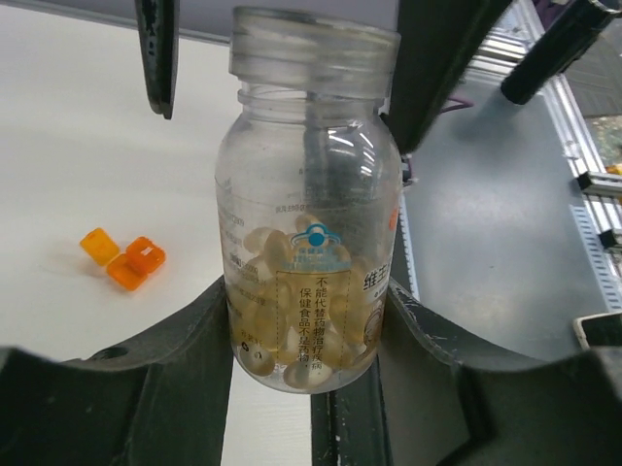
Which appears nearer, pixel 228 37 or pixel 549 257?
pixel 549 257

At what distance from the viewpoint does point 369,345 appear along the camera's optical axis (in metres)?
0.12

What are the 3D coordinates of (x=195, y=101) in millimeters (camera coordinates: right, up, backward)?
(-183, 208, -583)

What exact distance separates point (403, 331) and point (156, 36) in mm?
91

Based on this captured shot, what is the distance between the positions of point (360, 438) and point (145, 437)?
42.2 cm

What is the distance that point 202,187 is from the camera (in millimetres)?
523

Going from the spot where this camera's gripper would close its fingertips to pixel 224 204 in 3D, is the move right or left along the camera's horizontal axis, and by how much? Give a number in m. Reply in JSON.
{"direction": "left", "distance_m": 0.022}

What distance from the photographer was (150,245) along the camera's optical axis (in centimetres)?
45.0

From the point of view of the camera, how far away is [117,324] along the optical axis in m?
0.42

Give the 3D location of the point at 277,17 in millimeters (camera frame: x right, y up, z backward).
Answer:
(-7, 44, -77)

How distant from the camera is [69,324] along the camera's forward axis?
0.41 metres

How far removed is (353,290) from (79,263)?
44.3 cm

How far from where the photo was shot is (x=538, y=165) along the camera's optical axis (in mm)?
712

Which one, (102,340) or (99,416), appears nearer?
(99,416)

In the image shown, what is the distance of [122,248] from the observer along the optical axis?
46.1 centimetres

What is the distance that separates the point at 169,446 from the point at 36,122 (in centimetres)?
58.1

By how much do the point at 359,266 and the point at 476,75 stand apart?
833 mm

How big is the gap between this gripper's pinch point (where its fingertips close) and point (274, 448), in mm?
339

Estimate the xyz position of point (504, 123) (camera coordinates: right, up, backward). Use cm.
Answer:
(37.4, 22.1, -74.0)

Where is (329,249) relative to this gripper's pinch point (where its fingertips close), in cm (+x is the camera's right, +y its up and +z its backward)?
(0.6, 1.4, 5.5)

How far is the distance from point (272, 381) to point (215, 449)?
0.080 ft

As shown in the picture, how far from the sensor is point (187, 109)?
1.879 feet

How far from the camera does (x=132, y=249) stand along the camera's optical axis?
441 mm

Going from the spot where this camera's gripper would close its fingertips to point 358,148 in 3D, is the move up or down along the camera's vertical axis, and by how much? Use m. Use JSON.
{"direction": "up", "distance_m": 0.038}

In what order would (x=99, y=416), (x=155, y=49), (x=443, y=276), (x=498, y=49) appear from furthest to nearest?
(x=498, y=49) > (x=443, y=276) > (x=155, y=49) > (x=99, y=416)

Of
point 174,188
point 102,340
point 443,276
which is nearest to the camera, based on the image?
point 102,340
